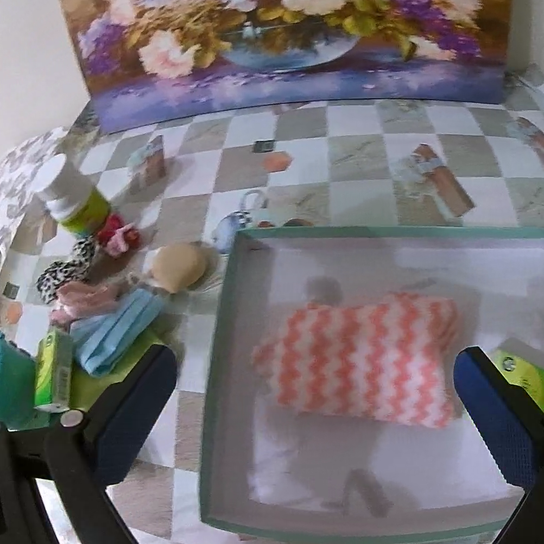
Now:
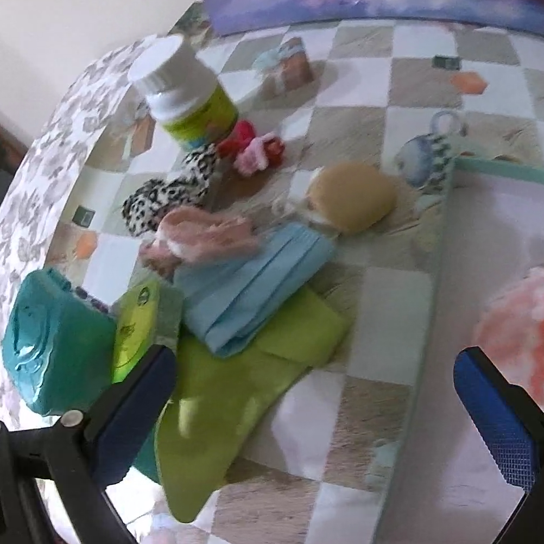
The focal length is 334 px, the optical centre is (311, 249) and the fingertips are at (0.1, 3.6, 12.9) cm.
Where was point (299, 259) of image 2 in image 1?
[139, 312]
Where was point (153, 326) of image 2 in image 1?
[55, 359]
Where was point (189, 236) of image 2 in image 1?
[72, 301]
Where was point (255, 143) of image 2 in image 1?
[118, 232]
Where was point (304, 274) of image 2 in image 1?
[144, 323]
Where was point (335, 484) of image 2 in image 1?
[183, 469]
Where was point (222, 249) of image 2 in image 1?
[92, 308]
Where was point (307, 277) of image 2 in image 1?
[146, 324]
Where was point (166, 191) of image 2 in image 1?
[62, 271]
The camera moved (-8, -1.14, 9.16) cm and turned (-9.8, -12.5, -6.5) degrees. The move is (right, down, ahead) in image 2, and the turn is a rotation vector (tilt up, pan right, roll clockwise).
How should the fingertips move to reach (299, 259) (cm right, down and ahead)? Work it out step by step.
In image 1: (139, 312)
Lens distortion: too large to triangulate
Depth ≈ 18.3 cm
Right of the camera = (x − centre x) × depth / focal length = (299 − 311) × 18.3 / 334 = -0.7 cm
Down from the camera = (y − centre y) × depth / focal length = (259 − 249) × 18.3 / 334 = 0.5 cm
Offset = (right, down, depth) − fingertips = (-0.7, 0.5, 18.3) − (0.1, 3.6, 12.9) = (-0.8, -3.1, 5.4) cm
Would closing now pinch that exact spot? no
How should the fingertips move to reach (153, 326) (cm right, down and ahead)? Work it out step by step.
In image 1: (55, 359)
Lens distortion: too large to triangulate
Depth ≈ 15.0 cm
Right of the camera ≈ -7.9 cm
Down from the camera ≈ 3.8 cm
Offset = (right, down, depth) − fingertips = (-7.9, 3.8, 15.0) − (0.1, 3.6, 12.9) = (-8.0, 0.2, 2.1) cm
Would closing now pinch that exact spot? no
